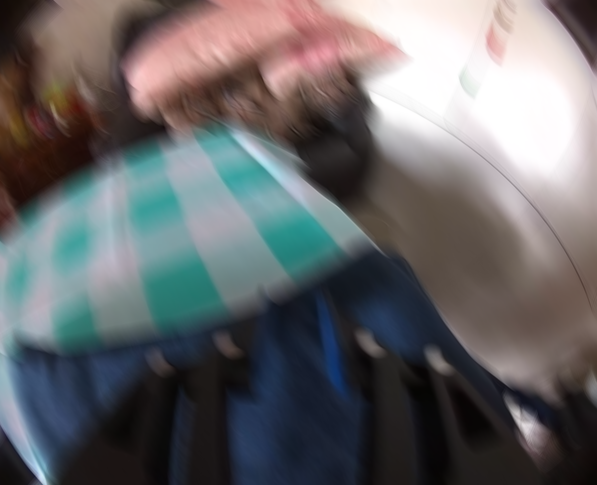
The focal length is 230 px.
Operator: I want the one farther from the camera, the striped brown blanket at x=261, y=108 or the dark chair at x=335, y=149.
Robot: the dark chair
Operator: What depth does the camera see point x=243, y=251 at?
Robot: 7.5 inches
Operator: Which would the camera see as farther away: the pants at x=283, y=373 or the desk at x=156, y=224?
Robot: the desk
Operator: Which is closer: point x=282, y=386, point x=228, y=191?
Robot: point x=282, y=386
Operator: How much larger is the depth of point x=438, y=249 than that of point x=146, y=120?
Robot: 15.3 inches
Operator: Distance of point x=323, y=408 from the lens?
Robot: 3.4 inches
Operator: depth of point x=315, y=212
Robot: 9.1 inches
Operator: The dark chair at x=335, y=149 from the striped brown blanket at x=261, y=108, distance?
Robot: 10.6 inches
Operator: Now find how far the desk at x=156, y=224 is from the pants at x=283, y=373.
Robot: 7.2 inches
